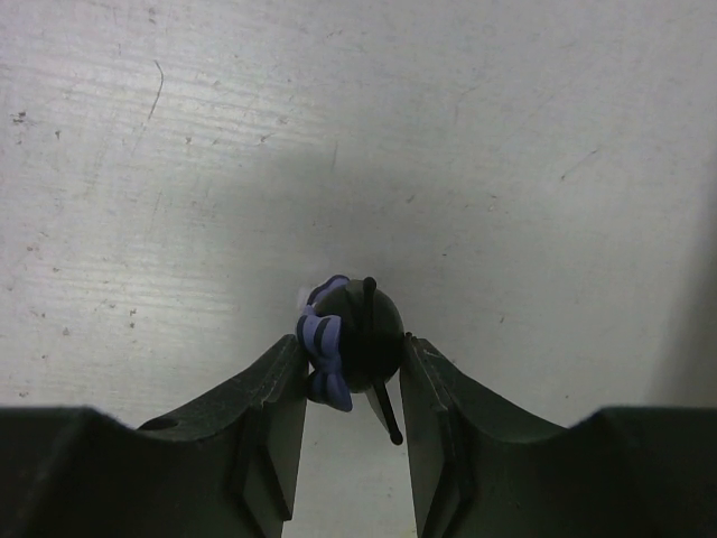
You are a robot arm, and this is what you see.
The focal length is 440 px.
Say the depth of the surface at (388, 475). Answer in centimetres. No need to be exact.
21cm
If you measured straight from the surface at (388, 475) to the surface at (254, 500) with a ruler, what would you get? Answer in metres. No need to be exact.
0.15m
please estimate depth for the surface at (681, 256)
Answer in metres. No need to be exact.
0.22m
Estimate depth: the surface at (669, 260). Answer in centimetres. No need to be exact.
21cm
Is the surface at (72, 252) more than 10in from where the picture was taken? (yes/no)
no
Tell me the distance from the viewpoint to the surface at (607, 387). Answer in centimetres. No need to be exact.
22cm
